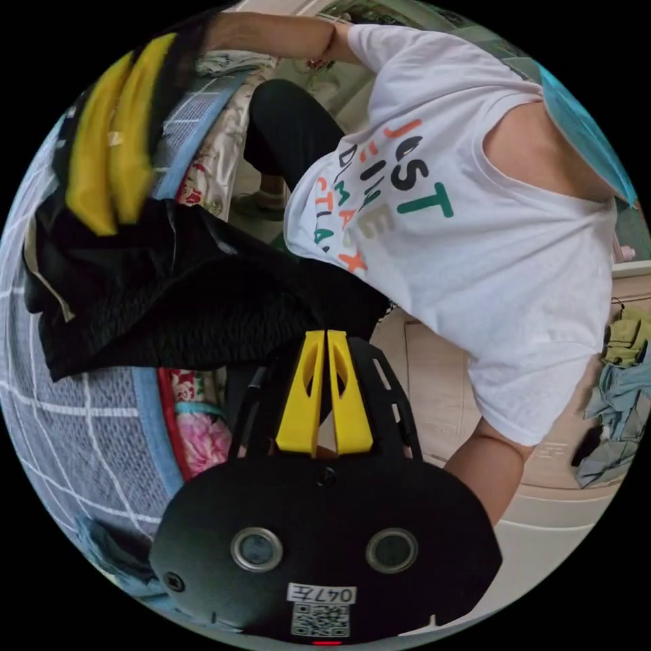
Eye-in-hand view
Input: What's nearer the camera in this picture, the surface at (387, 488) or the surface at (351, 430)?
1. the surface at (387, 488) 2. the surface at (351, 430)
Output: 1.
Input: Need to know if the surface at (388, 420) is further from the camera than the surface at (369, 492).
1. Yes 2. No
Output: 1.
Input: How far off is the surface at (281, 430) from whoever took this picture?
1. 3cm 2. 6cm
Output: 2.
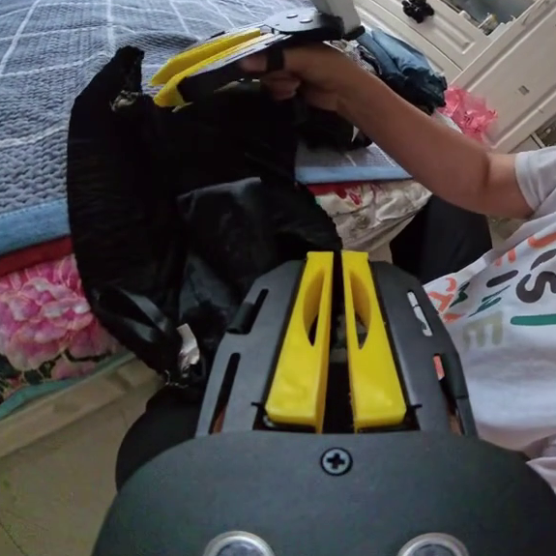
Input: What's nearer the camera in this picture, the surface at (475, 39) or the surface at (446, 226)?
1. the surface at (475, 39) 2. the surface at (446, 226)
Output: 2.
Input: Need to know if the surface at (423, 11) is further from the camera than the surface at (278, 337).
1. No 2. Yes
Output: 2.
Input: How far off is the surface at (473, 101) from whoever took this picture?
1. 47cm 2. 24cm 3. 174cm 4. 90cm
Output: 4.
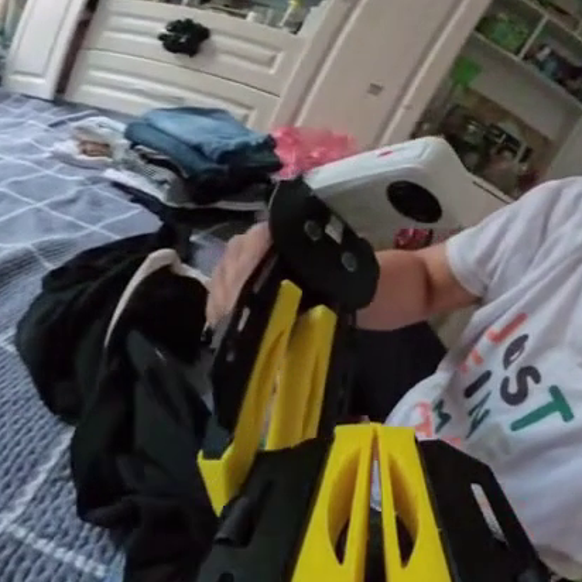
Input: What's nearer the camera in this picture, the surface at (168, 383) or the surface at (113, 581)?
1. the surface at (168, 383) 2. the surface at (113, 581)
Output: 2.
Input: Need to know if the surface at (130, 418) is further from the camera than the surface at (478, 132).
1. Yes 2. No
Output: 2.
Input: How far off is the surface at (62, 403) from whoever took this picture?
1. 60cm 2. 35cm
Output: 2.
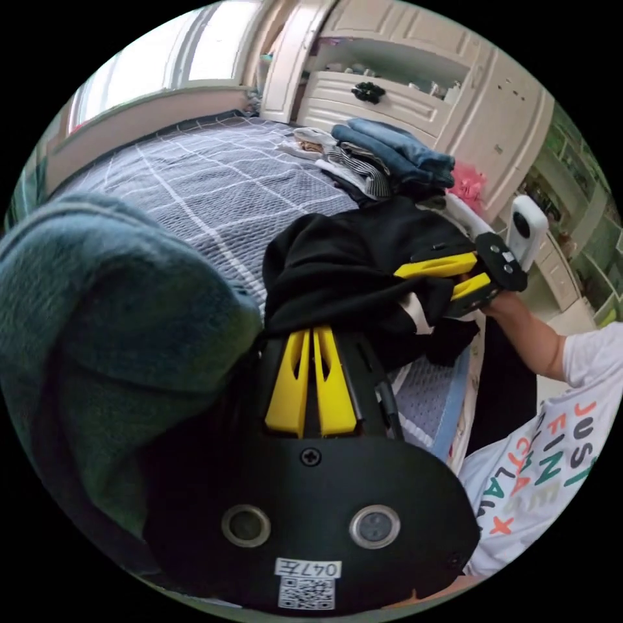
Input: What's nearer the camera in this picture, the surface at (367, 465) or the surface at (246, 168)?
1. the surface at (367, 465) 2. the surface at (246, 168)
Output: 1.
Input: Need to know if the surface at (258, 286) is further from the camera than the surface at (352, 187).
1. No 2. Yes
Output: 1.
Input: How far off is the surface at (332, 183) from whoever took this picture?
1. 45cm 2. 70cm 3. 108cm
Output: 1.
